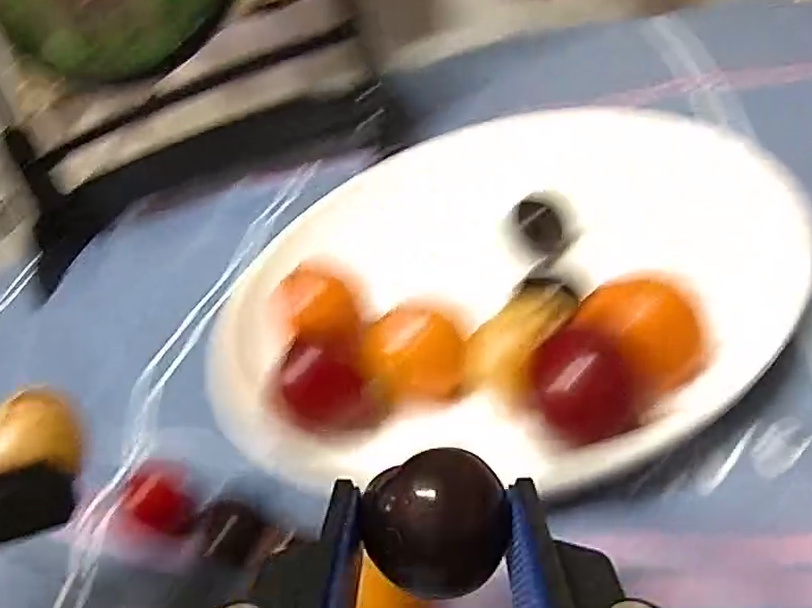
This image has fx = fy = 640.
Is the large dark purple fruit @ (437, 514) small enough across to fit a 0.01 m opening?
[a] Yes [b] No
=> [b]
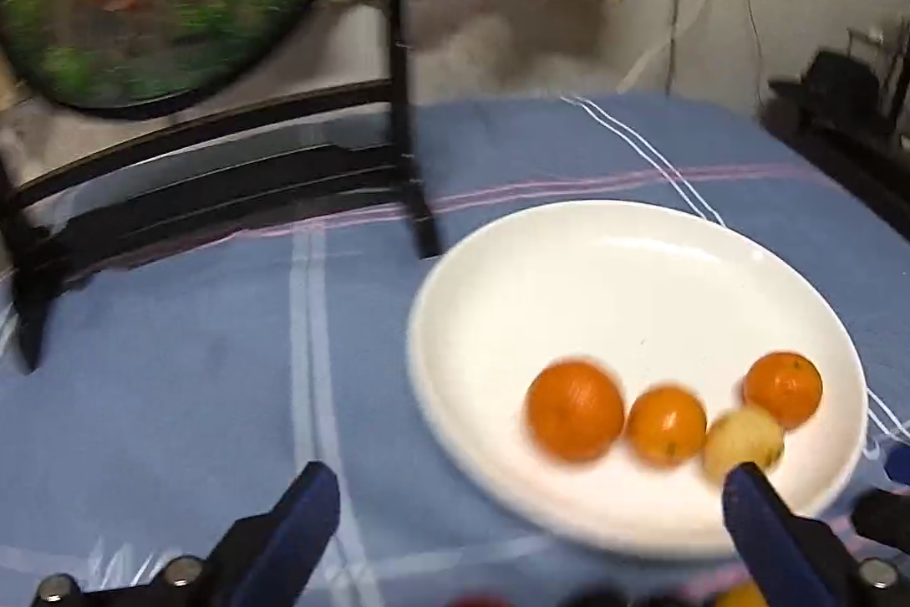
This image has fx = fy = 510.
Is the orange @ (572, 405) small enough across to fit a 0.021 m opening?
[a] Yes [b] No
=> [b]
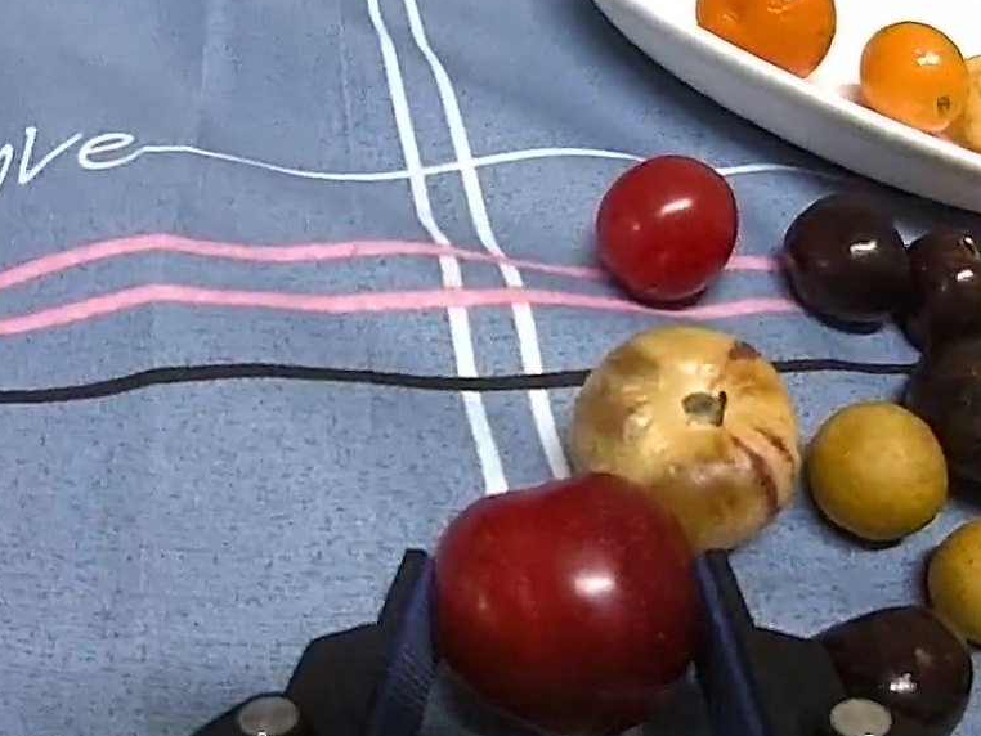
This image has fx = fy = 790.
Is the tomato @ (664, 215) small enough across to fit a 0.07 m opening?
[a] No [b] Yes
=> [b]
